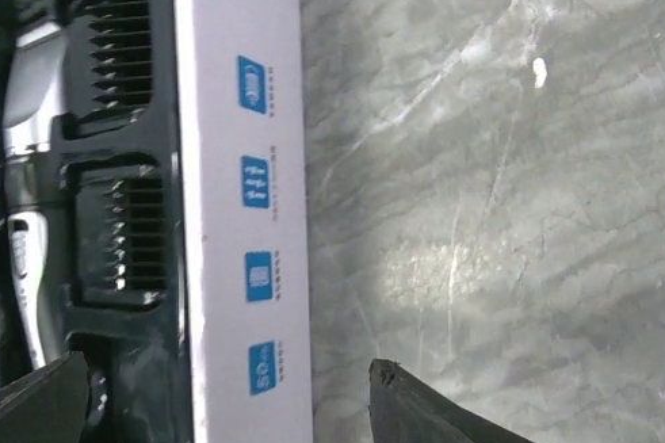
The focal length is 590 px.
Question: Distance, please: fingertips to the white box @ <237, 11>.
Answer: 10.8 centimeters

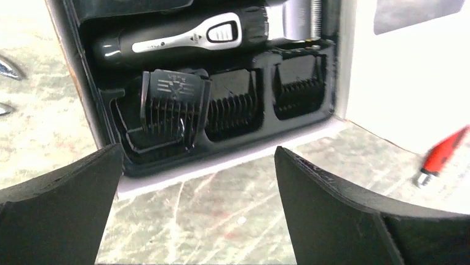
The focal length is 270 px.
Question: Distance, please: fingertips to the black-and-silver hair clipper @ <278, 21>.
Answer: 11.7 centimeters

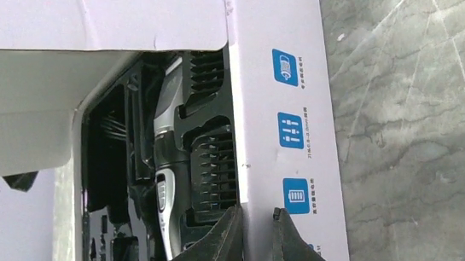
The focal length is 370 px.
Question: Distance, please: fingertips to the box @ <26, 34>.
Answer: 10.0 centimeters

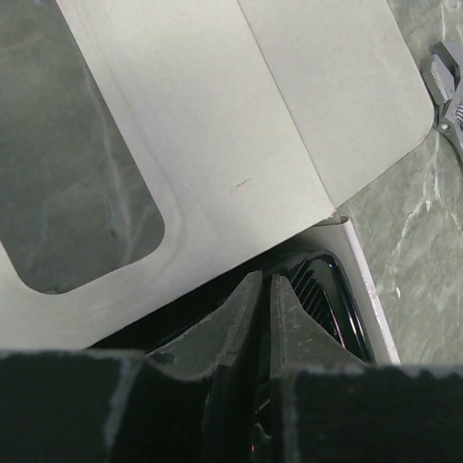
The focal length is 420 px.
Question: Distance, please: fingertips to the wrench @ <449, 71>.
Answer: 25.7 centimeters

